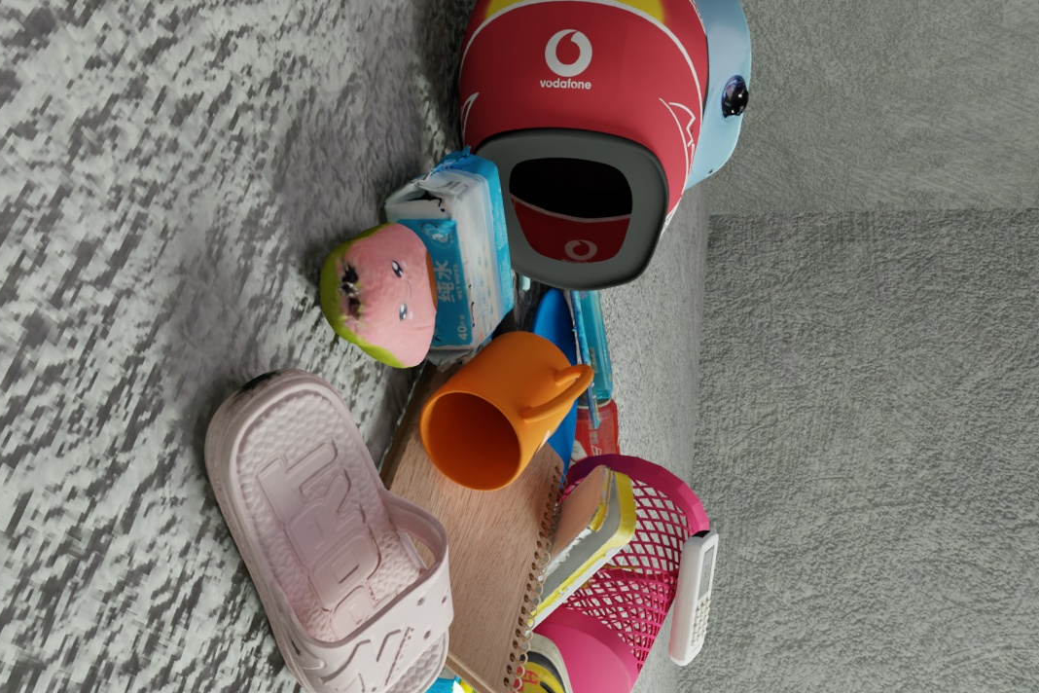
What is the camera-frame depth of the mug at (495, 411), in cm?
61.1
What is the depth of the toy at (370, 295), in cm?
52.7
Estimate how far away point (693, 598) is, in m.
0.926
